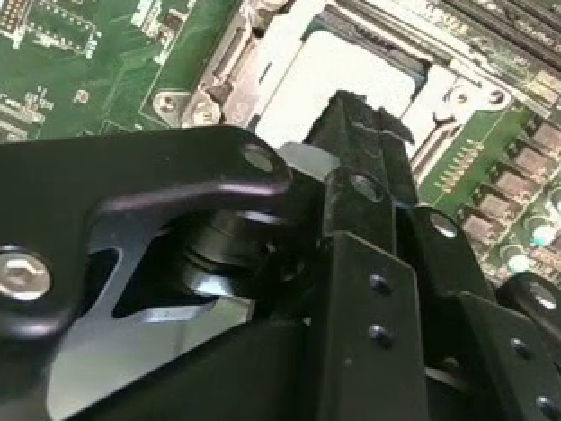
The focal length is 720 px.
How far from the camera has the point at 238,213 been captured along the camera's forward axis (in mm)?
105

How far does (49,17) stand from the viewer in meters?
0.22

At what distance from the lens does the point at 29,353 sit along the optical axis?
69 mm

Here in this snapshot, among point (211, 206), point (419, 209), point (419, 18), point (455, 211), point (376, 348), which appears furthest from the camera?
point (455, 211)

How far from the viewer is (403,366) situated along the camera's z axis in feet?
0.26

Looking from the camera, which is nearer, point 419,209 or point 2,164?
point 2,164

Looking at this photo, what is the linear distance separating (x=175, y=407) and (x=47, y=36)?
7.15 inches

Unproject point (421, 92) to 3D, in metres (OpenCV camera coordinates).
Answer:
(0.045, -0.038, 0.225)

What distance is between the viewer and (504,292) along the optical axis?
0.384 ft

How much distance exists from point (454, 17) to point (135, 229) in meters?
0.16

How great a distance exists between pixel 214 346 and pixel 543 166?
0.20 m

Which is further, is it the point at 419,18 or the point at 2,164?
the point at 419,18

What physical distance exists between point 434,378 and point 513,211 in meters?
0.18

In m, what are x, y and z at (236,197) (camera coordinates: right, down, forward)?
(-0.006, -0.002, 0.103)

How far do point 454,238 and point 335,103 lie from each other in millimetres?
47

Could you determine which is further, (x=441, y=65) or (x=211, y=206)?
(x=441, y=65)

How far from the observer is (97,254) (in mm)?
94

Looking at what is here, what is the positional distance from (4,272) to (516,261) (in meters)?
0.22

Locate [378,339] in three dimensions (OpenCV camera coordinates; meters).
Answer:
(0.012, 0.015, 0.084)

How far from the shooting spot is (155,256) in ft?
0.35

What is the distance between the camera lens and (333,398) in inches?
2.76

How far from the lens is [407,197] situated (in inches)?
5.23

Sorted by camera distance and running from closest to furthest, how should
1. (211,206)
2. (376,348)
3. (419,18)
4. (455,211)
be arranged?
1. (376,348)
2. (211,206)
3. (419,18)
4. (455,211)
